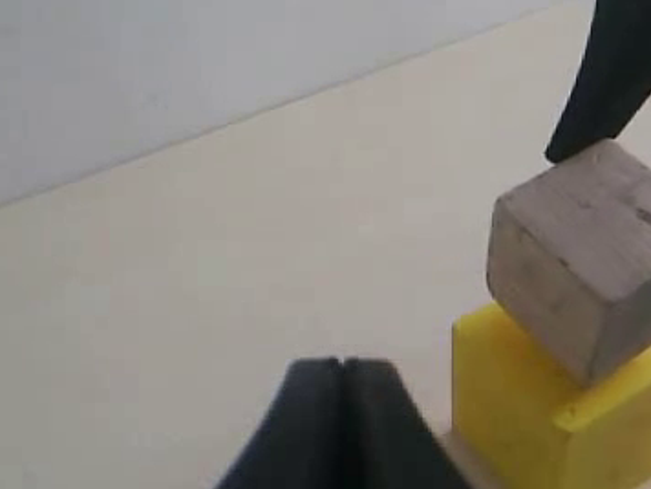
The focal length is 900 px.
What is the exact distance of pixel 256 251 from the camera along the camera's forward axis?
0.577 metres

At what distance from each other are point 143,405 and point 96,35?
0.252 m

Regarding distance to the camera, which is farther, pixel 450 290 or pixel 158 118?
pixel 158 118

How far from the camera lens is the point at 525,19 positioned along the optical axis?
2.527 feet

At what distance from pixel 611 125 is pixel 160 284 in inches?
13.50

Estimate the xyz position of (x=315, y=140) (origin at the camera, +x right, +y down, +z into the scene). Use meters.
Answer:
(-0.007, -0.077, 0.663)

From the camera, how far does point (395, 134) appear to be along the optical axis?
658 millimetres

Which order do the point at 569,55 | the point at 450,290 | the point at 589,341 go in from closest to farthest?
the point at 589,341 → the point at 450,290 → the point at 569,55

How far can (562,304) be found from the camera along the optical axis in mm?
276

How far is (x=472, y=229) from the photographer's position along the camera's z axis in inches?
22.56

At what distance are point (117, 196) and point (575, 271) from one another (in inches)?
16.89

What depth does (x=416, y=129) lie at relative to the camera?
662 mm

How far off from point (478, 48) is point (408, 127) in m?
0.126

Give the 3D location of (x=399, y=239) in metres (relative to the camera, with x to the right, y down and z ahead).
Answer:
(0.047, -0.004, 0.574)

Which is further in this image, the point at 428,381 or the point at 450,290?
the point at 450,290

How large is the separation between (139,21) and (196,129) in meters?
0.101

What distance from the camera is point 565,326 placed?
10.97 inches

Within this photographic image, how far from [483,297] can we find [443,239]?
5.6cm

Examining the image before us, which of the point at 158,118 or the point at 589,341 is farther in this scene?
the point at 158,118

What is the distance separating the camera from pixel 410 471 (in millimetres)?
88

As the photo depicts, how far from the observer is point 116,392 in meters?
0.501

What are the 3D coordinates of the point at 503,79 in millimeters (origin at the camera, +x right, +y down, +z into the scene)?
(141, -130, 702)

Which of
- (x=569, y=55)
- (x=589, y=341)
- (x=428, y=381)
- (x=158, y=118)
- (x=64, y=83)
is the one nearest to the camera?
(x=589, y=341)
